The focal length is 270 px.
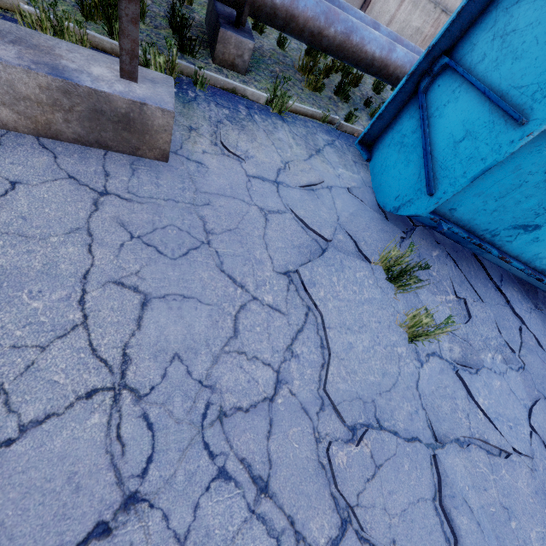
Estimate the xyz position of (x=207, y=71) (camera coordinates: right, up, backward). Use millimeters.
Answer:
(-958, 2962, -4008)

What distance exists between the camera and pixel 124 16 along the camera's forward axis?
2059 mm

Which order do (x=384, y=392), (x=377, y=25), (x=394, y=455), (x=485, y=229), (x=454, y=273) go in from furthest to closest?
(x=377, y=25), (x=454, y=273), (x=485, y=229), (x=384, y=392), (x=394, y=455)

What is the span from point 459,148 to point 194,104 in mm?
3350

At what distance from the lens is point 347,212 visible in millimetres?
3871

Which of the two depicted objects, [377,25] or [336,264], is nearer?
[336,264]

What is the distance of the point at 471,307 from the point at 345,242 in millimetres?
2055

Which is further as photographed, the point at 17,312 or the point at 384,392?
the point at 384,392

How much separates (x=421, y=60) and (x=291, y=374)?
4.46 metres

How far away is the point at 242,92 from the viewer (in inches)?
168

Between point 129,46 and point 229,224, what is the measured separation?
1.64m

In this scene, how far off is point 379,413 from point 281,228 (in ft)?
6.84

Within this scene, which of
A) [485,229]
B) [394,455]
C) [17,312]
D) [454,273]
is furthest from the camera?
[454,273]

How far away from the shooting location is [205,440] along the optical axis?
1799 millimetres

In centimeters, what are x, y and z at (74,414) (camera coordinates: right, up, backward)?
(-116, -83, -160)

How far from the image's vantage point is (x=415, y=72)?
3916mm

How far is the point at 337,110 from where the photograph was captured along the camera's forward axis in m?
5.67

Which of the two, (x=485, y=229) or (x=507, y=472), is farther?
(x=485, y=229)

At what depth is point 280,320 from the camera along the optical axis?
2.51 metres

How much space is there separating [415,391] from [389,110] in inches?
164

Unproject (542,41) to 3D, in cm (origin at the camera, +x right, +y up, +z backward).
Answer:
(250, 215, -254)

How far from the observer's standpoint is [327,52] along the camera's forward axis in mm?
4766

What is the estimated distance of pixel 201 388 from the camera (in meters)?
1.95
